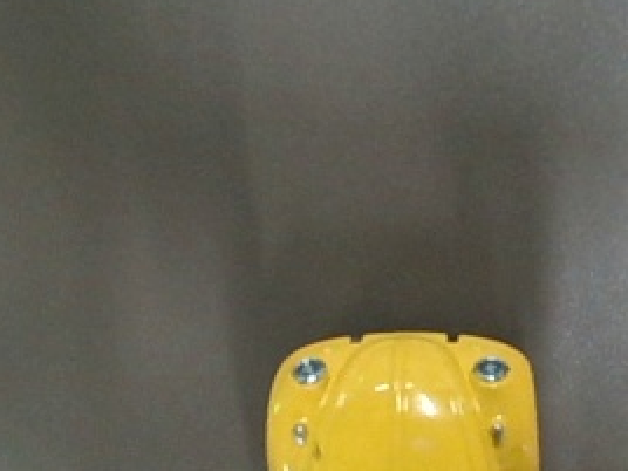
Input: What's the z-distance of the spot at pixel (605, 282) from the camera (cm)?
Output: 15.7
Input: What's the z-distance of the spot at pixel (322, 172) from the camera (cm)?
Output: 16.6
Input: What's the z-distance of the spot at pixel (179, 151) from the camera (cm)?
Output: 17.1
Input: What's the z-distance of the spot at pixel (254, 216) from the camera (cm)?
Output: 16.9
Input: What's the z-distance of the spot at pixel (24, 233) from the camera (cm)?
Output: 17.7
